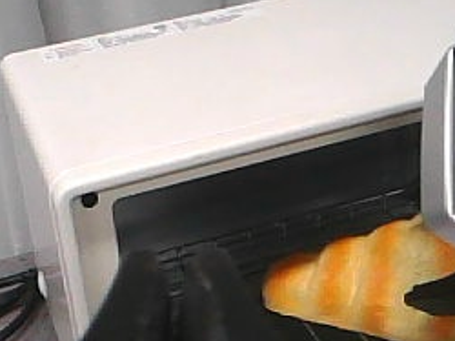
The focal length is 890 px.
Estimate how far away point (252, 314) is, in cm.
9.3
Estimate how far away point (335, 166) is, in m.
0.57
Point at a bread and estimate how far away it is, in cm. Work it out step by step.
Position in the image: (352, 283)
Opposite edges: (384, 337), (414, 217)
Apparent size = √((414 - 384)² + (337 - 217)²) = 124 px
Physical size ≈ 6.5 cm
Depth = focal length · physical size / apparent size = 890 · 6.5 / 124 = 46.7 cm
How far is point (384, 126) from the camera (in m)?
0.44
